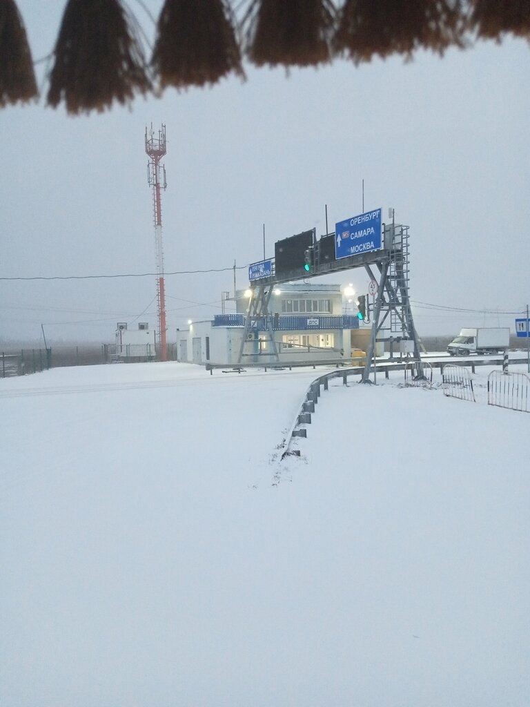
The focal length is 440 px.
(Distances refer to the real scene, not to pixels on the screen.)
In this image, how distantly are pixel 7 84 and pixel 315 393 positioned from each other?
13.2 m

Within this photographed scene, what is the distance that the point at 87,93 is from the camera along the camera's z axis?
1.79 m

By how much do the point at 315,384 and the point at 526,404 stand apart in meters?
6.51

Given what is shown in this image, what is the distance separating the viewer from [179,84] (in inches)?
69.4

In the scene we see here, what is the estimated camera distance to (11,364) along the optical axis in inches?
1385

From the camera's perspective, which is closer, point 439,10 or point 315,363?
point 439,10

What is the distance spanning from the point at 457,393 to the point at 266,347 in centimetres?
2231

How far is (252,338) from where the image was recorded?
114ft

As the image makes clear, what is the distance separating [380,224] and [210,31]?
17405 millimetres

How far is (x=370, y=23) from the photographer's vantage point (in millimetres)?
1568

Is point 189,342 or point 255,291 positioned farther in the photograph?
point 189,342

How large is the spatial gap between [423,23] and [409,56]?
0.12 meters

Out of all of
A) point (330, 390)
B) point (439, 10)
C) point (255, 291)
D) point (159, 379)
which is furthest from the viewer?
point (255, 291)

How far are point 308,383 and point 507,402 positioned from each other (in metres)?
9.11

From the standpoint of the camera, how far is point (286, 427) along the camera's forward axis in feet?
36.0

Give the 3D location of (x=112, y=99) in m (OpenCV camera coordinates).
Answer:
(-0.63, -1.04, 1.81)

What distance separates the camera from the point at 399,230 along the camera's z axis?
18219 millimetres

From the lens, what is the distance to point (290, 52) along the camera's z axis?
167 centimetres

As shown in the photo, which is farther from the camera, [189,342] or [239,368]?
[189,342]

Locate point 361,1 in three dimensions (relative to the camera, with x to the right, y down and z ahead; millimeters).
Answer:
(335, -1217, 1529)

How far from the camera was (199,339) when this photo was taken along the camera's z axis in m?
38.4

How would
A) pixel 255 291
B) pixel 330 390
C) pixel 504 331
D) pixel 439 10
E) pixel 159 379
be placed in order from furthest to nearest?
1. pixel 504 331
2. pixel 255 291
3. pixel 159 379
4. pixel 330 390
5. pixel 439 10

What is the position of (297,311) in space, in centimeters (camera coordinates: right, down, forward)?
(300, -382, 4050)
